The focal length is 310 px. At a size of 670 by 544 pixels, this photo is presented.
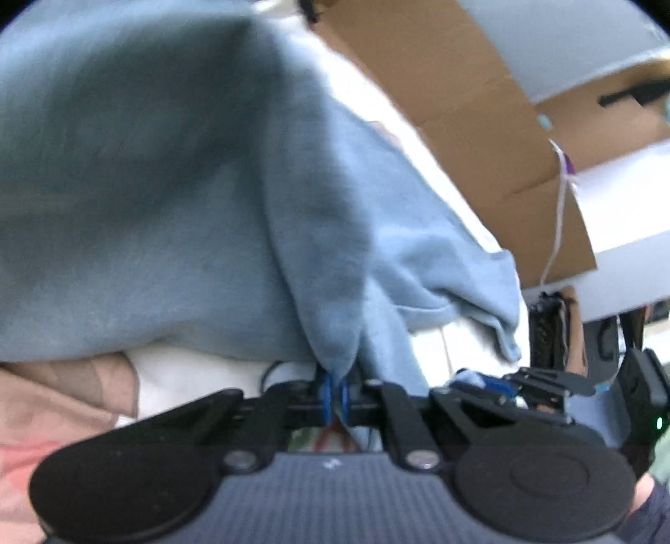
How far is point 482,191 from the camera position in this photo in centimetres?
49.8

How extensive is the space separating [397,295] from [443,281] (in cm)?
8.2

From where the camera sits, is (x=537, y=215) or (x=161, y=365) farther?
(x=537, y=215)

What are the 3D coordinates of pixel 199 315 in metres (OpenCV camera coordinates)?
(-0.058, 0.010, 0.131)

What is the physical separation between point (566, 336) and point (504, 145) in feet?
1.193

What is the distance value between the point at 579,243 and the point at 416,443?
60.6 centimetres

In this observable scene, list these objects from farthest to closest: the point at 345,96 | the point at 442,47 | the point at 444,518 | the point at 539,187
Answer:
the point at 539,187 → the point at 442,47 → the point at 345,96 → the point at 444,518

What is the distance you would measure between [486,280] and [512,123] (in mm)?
282

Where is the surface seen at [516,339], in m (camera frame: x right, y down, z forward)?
(0.336, 0.084, 0.485)

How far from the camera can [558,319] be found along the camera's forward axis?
48.4 centimetres

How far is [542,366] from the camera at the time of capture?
0.471m

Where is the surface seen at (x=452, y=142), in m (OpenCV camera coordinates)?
(0.213, -0.262, 0.467)

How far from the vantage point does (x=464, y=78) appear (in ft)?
1.253

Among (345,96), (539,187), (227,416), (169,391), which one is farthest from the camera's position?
(539,187)

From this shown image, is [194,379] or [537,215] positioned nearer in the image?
[194,379]

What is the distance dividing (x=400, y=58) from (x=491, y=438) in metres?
0.554

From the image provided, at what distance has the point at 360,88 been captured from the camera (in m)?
0.322

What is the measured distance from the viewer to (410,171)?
13.35 inches

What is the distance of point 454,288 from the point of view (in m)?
0.317

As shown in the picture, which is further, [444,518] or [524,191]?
[524,191]

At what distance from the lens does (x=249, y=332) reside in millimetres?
143

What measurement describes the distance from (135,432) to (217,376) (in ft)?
0.286

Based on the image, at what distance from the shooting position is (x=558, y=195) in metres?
0.423
